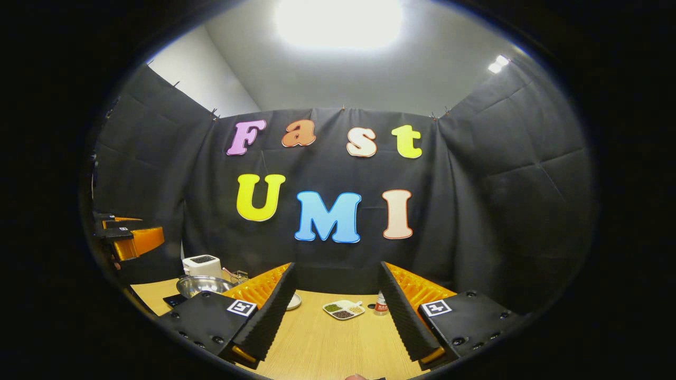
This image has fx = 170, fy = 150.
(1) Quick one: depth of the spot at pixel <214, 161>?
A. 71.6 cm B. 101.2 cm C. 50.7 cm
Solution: B
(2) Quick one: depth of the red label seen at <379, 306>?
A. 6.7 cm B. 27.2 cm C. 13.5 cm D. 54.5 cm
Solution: D
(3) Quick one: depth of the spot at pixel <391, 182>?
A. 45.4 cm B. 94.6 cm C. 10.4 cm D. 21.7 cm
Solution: B
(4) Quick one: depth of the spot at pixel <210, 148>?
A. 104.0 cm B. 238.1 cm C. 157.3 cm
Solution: A
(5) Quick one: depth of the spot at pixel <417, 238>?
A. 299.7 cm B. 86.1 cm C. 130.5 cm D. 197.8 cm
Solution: B
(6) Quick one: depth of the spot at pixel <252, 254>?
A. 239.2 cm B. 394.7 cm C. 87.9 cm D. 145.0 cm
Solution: C
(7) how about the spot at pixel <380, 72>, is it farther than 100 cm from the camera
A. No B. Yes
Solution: B
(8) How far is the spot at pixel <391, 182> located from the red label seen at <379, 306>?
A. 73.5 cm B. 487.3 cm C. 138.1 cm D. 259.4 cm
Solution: A
